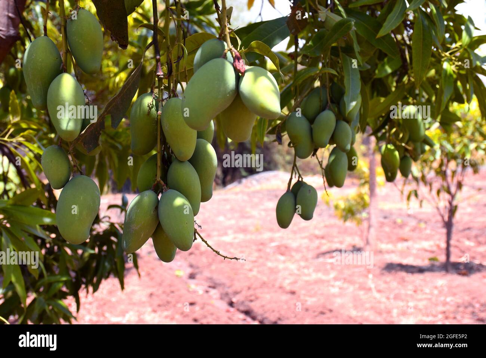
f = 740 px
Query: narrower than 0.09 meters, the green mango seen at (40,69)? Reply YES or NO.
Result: YES
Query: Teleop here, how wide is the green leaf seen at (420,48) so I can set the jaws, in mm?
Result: 43 millimeters
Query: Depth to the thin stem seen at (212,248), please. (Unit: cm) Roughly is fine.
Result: 111 centimeters
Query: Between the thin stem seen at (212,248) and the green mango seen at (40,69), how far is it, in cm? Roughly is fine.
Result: 36 centimeters
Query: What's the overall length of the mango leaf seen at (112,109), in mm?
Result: 183 millimeters
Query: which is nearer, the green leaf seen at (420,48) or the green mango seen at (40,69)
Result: The green mango
